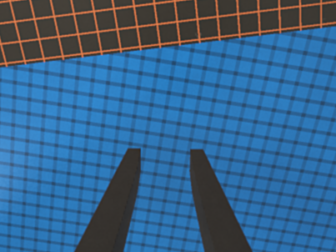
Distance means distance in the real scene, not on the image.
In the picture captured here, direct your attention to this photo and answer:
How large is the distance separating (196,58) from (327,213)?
122 millimetres

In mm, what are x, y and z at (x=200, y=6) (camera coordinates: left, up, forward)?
(-16, 59, 191)

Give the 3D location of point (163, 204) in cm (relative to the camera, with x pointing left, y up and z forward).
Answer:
(0.3, -4.7, 23.2)

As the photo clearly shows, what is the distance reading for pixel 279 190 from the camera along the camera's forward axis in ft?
0.744

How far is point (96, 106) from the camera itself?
0.693ft

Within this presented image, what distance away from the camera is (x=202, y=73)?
0.203 meters

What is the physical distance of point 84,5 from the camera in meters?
0.192

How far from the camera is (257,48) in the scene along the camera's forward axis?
0.648 ft

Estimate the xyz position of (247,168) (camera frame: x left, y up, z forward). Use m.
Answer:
(-0.046, -0.024, 0.222)

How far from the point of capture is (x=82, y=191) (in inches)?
9.08

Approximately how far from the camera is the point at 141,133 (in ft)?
0.710

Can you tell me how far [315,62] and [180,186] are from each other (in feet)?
0.331

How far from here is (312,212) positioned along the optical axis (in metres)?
0.231

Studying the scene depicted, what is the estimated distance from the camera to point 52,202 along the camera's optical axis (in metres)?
0.234
